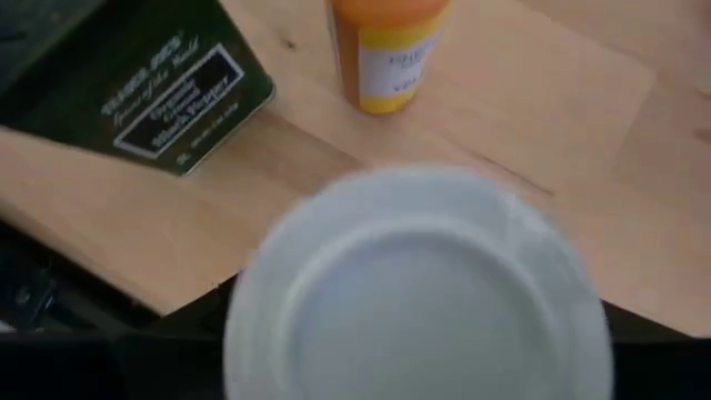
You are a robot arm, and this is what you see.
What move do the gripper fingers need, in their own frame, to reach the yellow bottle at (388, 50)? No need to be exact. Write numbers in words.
left: zero centimetres; up: six centimetres; forward: one centimetre
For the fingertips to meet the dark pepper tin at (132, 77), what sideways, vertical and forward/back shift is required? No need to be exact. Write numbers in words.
left: seven centimetres; up: five centimetres; back: zero centimetres
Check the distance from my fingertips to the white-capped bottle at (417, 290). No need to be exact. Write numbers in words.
four centimetres
